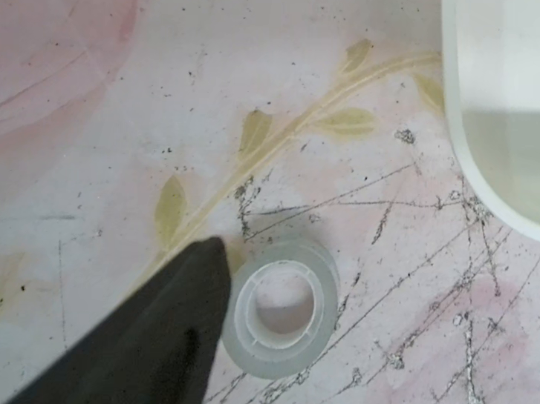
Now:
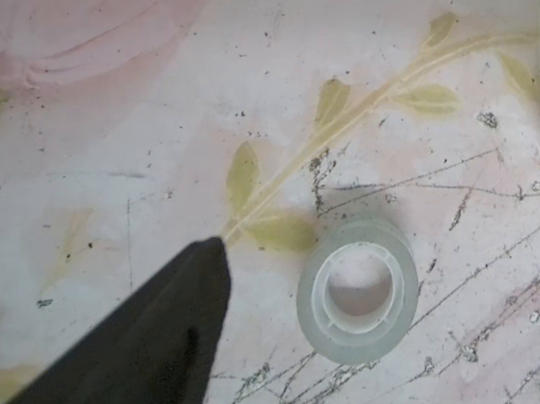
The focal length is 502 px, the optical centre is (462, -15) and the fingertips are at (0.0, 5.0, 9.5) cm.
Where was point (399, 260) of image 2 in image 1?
[319, 276]
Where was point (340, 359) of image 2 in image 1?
[268, 376]
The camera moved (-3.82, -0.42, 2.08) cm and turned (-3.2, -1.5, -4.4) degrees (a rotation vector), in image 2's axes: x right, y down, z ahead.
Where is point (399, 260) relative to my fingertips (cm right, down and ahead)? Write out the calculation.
In image 1: (319, 276)
Lens distortion: small
Without the rotation = (319, 276) rotated by (3.2, 1.5, 4.4) degrees = (317, 227)
Disparity in x = 317 − 399 = -82 px
Pixels from centre = 317 − 462 = -145 px
Depth = (focal length × move right − pixels from centre × move ahead) ÷ disparity = (502 × (-3.82) − (-145) × 2.08) ÷ (-82) = (-1917.64 − (-301.6)) ÷ (-82) = -1616.04 ÷ (-82) = 19.7 cm
Right of the camera ≈ -2.5 cm
Down from the camera ≈ 10.1 cm
Offset = (right, down, depth) − fingertips = (-2.5, 10.1, 19.7) − (0.0, 5.0, 9.5) = (-2.5, 5.1, 10.2) cm
Between the fingers? no
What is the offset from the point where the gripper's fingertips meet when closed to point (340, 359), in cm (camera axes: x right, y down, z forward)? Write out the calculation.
In image 1: (268, 376)
Lens distortion: small
Without the rotation = (268, 376) rotated by (3.2, 1.5, 4.4) degrees = (263, 315)
Disparity in x = 263 − 340 = -77 px
Pixels from centre = 263 − 462 = -199 px
Depth = (focal length × move right − pixels from centre × move ahead) ÷ disparity = (502 × (-3.82) − (-199) × 2.08) ÷ (-77) = (-1917.64 − (-413.92)) ÷ (-77) = -1503.72 ÷ (-77) = 19.5 cm
Right of the camera ≈ -4.8 cm
Down from the camera ≈ 13.6 cm
Offset = (right, down, depth) − fingertips = (-4.8, 13.6, 19.5) − (0.0, 5.0, 9.5) = (-4.8, 8.6, 10.0) cm
Between the fingers? no
